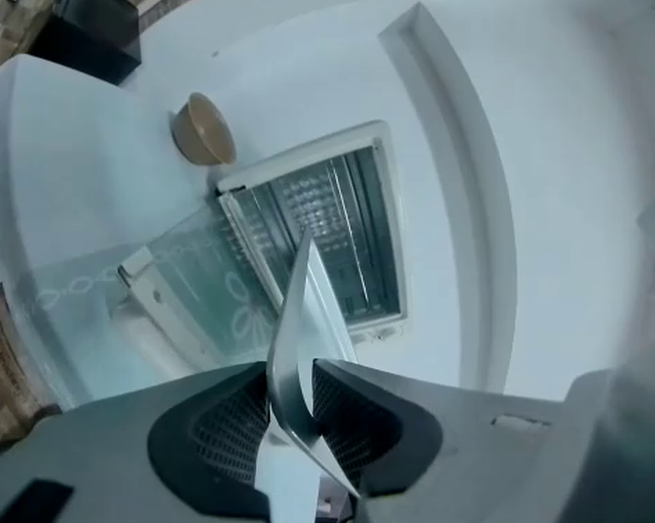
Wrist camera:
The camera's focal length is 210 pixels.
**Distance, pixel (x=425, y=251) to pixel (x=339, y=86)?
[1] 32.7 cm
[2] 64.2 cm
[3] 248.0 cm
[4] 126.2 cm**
[2] 64.2 cm

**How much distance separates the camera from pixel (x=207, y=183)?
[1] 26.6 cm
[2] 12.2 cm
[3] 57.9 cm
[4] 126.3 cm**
[1] 26.6 cm

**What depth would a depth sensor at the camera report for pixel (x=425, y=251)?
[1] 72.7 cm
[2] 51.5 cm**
[1] 72.7 cm

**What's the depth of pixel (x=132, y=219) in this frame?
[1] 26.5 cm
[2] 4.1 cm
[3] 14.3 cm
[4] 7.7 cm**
[3] 14.3 cm

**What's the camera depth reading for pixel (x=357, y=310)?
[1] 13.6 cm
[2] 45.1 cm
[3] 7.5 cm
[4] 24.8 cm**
[2] 45.1 cm

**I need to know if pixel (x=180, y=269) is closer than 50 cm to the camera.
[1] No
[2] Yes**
[2] Yes

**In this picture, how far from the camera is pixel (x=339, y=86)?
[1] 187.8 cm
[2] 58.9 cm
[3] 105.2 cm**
[2] 58.9 cm

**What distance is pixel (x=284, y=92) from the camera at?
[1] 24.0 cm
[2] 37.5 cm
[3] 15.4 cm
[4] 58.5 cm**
[4] 58.5 cm

